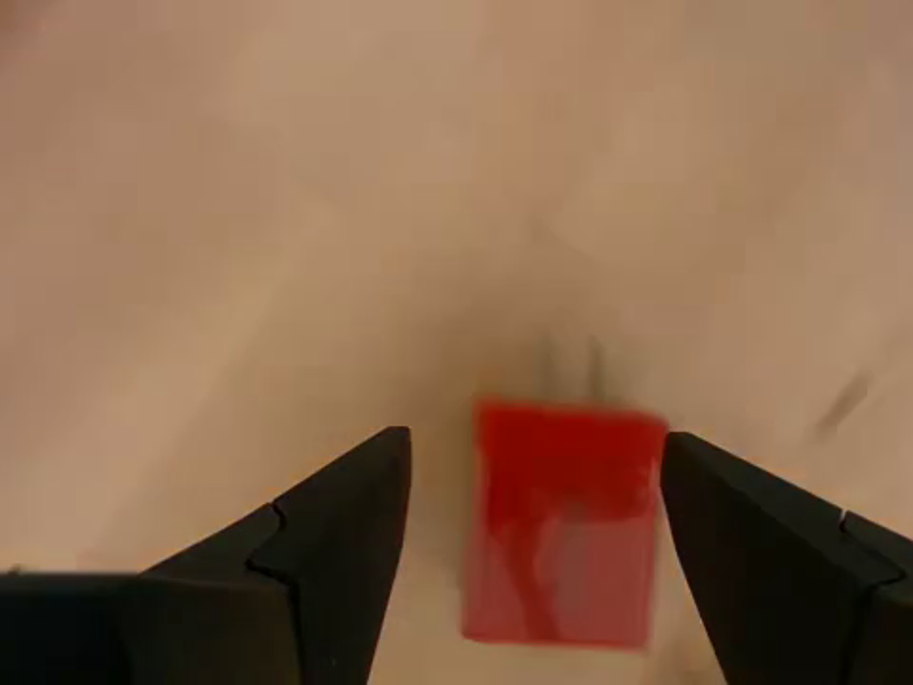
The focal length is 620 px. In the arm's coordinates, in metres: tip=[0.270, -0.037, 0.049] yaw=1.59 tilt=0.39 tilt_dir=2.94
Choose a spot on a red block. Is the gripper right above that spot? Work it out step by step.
Red block: pixel (565, 518)
Going straight down, the gripper lands at: (511, 436)
Gap right in the picture: about 0.013 m
Gap up in the picture: about -0.019 m
Picture right, in the arm's axes = (cos(yaw), sin(yaw)) = (cos(1.59), sin(1.59)) = (-0.019, 1.000)
Picture up, in the arm's axes = (-sin(yaw), cos(yaw)) = (-1.000, -0.019)
Move = gap right * picture right + gap up * picture up = 0.013 * (-0.019, 1.000) + (-0.019) * (-1.000, -0.019) = (0.019, 0.013) m
Target = tip + move = (0.270, -0.037) + (0.019, 0.013) = (0.289, -0.024) m
Length of the move = sqrt(0.019^2 + 0.013^2) = 0.023 m
Lined up (within 0.02 m)? 0.023 >= 0.02, so no
